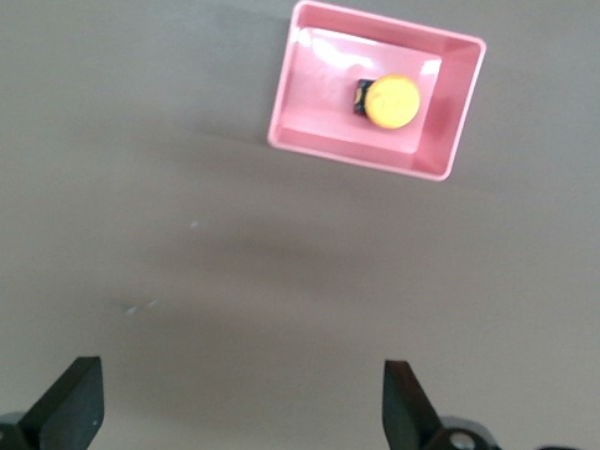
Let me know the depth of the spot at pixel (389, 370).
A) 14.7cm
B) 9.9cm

A)

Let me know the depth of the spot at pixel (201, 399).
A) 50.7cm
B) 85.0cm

A)

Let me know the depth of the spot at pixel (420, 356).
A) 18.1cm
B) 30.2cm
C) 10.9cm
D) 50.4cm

D)

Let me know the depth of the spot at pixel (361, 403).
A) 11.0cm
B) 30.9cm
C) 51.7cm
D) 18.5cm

C)

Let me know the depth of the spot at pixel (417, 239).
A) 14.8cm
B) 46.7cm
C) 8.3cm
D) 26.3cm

B)

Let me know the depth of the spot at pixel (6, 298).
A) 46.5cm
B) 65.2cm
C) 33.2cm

A)

